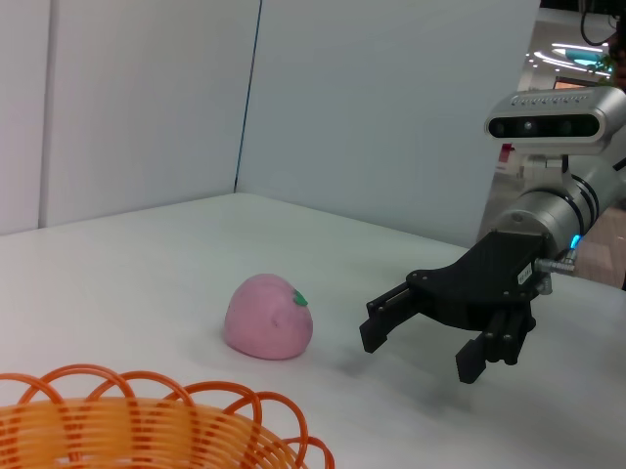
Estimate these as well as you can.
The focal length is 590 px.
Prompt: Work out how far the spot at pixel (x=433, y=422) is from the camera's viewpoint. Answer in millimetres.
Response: 362 millimetres

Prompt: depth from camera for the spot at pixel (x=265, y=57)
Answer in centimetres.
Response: 89 centimetres

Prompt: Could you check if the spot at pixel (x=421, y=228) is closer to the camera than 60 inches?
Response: yes

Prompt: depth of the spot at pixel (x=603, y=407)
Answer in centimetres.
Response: 42 centimetres

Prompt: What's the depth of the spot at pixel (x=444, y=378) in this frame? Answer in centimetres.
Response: 42 centimetres

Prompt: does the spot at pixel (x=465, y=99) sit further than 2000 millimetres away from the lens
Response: no

